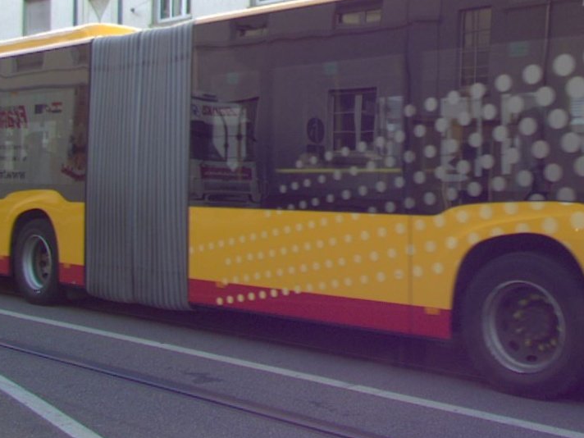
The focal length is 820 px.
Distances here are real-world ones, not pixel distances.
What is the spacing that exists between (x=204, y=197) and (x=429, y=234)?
8.00 feet

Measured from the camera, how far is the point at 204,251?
24.4 ft

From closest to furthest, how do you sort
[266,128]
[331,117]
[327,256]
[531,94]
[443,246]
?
[531,94]
[443,246]
[327,256]
[266,128]
[331,117]

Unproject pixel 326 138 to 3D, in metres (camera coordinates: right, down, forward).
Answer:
(0.42, -0.92, 9.48)

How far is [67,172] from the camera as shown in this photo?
886 cm

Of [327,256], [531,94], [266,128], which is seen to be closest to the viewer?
[531,94]

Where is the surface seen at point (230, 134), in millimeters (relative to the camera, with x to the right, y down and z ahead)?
(-516, -715, 7136)

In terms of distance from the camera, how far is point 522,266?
5.21 meters

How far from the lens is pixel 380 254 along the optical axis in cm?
598

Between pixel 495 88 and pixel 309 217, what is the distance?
2.68m

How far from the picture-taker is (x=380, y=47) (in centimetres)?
602

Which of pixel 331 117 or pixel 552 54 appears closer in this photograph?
pixel 552 54

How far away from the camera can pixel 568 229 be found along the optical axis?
497cm

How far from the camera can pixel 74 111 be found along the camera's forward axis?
1267 cm

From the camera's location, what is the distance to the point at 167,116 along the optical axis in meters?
7.71

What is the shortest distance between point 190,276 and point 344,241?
181 centimetres

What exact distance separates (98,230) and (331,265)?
10.7 feet

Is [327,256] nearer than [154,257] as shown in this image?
Yes

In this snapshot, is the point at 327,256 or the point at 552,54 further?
the point at 327,256

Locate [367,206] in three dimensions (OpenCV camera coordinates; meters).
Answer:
(0.56, -0.09, 6.06)

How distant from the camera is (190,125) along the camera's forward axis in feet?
24.6

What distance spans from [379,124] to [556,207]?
13.6 ft

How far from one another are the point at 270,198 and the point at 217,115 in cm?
98
